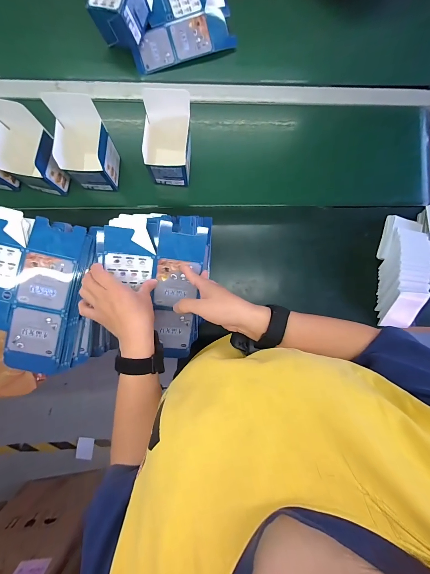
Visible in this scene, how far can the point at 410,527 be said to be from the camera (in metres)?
0.156

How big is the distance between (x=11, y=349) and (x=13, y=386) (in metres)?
0.121

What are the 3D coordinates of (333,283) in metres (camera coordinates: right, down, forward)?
(0.287, -0.008, 0.637)

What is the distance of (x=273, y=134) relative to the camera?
2.007 ft

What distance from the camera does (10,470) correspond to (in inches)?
47.13

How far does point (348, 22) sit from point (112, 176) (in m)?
0.719

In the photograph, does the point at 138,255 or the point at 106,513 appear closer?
the point at 106,513

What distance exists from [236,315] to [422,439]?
209 mm

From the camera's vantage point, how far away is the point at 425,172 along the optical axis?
25.75 inches

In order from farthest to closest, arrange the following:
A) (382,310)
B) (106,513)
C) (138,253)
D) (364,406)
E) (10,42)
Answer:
(10,42) > (382,310) > (138,253) > (106,513) > (364,406)

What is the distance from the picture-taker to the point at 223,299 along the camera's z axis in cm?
34.6

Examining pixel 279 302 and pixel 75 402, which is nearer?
pixel 279 302

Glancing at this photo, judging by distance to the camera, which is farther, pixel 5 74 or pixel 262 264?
pixel 5 74

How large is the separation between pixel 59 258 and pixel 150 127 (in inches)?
11.70

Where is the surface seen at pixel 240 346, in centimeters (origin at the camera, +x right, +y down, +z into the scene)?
(3.8, 8.8, 38.9)

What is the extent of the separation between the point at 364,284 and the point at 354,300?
0.152ft

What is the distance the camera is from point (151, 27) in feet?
1.907

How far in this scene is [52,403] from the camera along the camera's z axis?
123.7 centimetres

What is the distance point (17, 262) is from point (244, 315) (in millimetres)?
372

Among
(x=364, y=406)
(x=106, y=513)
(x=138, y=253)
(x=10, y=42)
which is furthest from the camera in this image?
(x=10, y=42)

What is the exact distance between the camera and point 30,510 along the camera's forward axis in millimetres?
1016

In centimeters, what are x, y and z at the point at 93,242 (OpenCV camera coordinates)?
(-20.8, -7.5, 44.8)

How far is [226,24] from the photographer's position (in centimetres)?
58.0
